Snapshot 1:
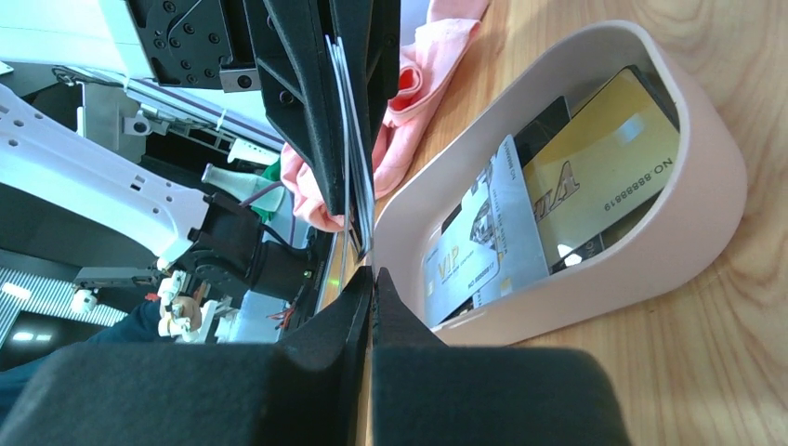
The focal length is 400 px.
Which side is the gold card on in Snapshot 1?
Right.
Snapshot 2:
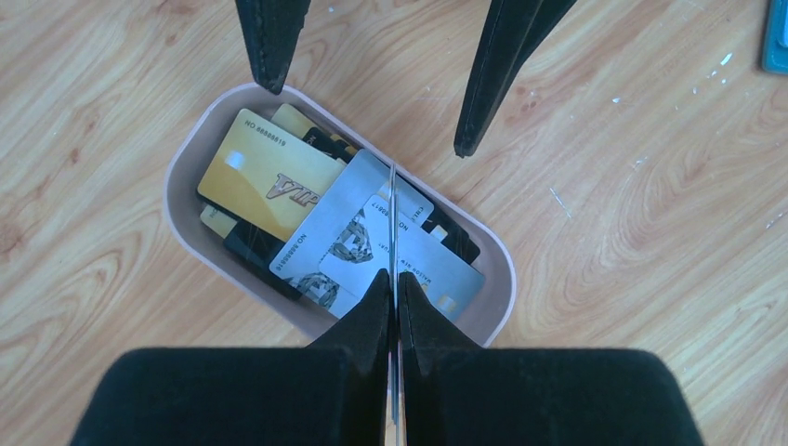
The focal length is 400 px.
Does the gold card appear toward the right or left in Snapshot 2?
Left.
